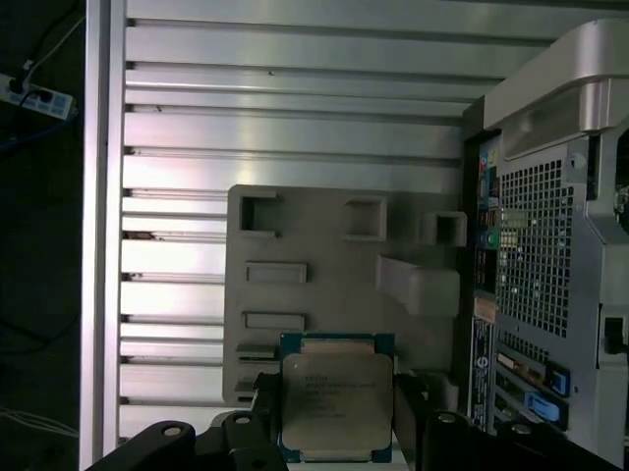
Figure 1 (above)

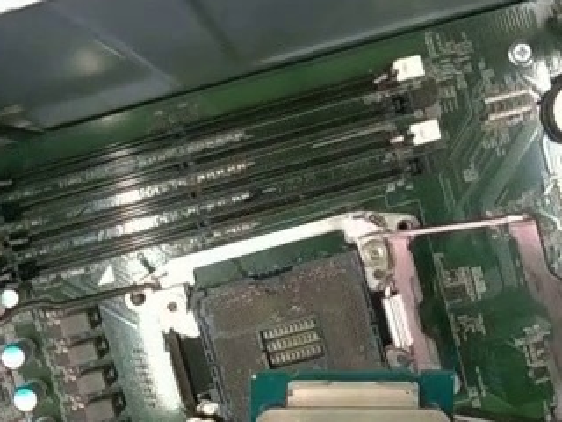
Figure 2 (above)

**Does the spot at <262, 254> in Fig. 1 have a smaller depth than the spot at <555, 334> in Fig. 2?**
No

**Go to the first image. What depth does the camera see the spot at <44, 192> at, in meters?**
1.114 metres

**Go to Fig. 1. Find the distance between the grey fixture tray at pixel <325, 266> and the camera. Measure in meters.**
0.359 metres

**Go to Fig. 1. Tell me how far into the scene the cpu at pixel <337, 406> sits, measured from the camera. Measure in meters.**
0.145 metres

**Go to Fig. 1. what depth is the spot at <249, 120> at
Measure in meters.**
0.359 metres

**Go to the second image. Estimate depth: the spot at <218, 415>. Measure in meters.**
0.243 metres

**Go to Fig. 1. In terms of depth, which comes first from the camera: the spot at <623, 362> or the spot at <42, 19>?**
The spot at <623, 362>

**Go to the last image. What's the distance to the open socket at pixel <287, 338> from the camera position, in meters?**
0.239 metres

